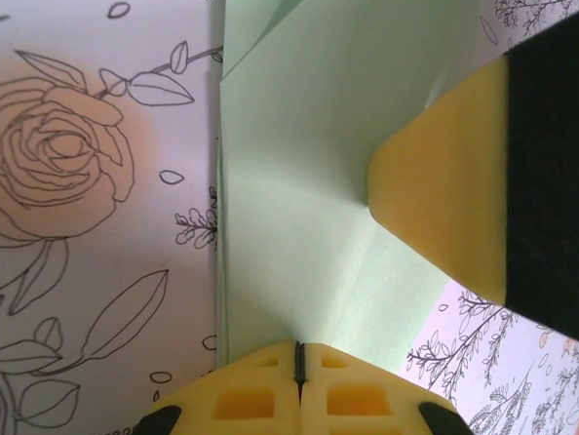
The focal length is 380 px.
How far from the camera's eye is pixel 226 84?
0.079 meters

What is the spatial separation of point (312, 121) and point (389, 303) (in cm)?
6.0

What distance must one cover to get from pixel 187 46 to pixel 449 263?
2.45 inches

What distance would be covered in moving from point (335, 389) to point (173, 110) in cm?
6.1

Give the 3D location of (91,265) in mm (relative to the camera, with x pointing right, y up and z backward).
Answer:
(-35, -9, -67)

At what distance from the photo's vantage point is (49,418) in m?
0.066

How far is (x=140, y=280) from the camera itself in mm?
73

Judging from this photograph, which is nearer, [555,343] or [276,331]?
[276,331]

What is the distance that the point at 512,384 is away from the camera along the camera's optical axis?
0.570ft

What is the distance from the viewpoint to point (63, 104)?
0.206 ft

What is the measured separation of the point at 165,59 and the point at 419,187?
53 mm

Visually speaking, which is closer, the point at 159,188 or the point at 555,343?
the point at 159,188

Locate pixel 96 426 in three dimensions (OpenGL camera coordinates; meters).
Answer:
(-0.036, -0.039, -0.070)

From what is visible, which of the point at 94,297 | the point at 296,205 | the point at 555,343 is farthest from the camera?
the point at 555,343

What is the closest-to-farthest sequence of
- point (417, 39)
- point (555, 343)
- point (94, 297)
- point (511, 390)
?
point (94, 297) → point (417, 39) → point (511, 390) → point (555, 343)

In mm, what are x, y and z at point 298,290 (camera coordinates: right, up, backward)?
(2, -18, -93)

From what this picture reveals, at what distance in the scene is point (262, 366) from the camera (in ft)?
0.256

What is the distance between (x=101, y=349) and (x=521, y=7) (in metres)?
0.179

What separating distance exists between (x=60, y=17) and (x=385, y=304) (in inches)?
4.03

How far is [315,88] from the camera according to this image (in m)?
0.090

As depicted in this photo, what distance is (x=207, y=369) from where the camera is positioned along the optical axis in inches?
3.25

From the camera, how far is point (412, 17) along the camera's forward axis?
0.108 meters

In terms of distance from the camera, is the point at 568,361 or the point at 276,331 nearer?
the point at 276,331
